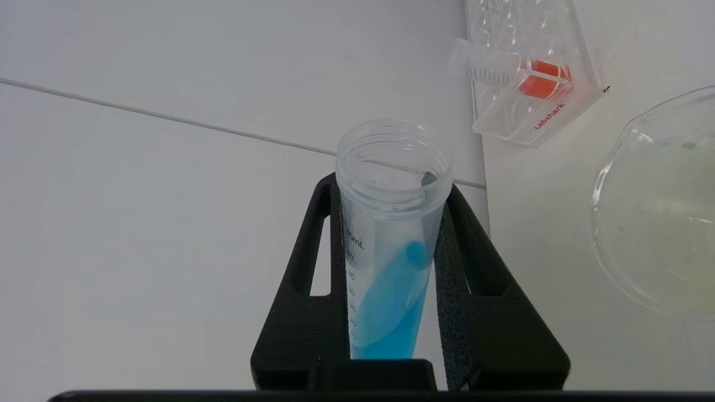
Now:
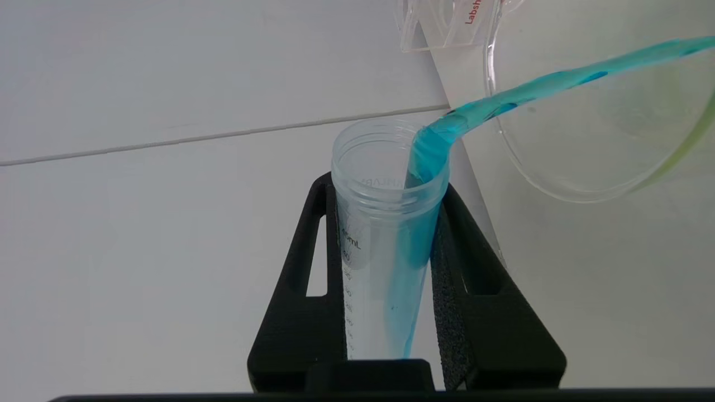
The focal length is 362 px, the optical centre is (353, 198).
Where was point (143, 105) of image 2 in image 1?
[219, 90]
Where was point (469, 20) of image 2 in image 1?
[537, 126]
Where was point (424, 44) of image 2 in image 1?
[493, 131]
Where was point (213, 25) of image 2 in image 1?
[302, 44]
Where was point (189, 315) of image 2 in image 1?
[200, 296]
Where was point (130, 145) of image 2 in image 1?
[196, 121]
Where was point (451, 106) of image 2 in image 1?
[488, 188]
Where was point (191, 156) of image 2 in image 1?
[247, 150]
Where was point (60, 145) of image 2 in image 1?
[132, 98]
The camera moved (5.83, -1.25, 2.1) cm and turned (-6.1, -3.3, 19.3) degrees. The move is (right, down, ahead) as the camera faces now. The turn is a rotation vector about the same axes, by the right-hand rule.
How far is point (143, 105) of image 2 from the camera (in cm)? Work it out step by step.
Same point in image 1: (219, 90)
Lens distortion: small
With the camera's turn undone = (219, 90) rotated by (6.1, 3.3, -19.3) degrees = (204, 98)
Disparity in x = 204 - 143 = 61 px
Pixels from centre = 204 - 353 = -149 px
Depth = (focal length * move right - pixels from centre * move ahead) / disparity = (362 * 5.83 - (-149) * 2.1) / 61 = (2110.46 - (-312.9)) / 61 = 2423.36 / 61 = 39.7 cm
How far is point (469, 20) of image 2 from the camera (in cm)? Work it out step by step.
Same point in image 1: (537, 126)
Lens distortion: small
With the camera's turn undone = (537, 126) rotated by (6.1, 3.3, -19.3) degrees = (528, 18)
Disparity in x = 528 - 469 = 59 px
Pixels from centre = 528 - 353 = 175 px
Depth = (focal length * move right - pixels from centre * move ahead) / disparity = (362 * 5.83 - 175 * 2.1) / 59 = (2110.46 - 367.5) / 59 = 1742.96 / 59 = 29.5 cm
